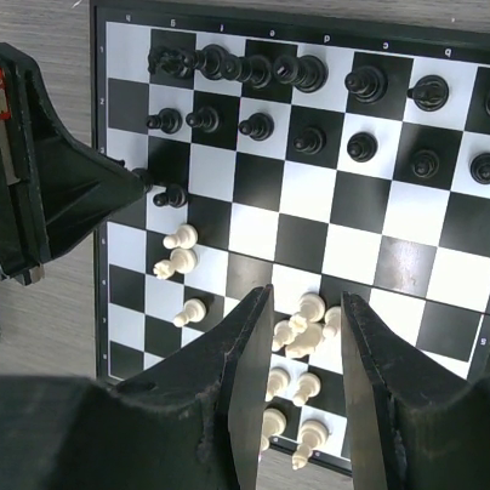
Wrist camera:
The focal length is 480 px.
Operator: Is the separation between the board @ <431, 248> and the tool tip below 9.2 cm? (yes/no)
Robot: no
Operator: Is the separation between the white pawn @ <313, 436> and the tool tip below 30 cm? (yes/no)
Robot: yes
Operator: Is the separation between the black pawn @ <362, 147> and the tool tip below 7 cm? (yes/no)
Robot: no
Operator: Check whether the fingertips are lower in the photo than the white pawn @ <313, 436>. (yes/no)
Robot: no
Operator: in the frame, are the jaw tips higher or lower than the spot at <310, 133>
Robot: lower
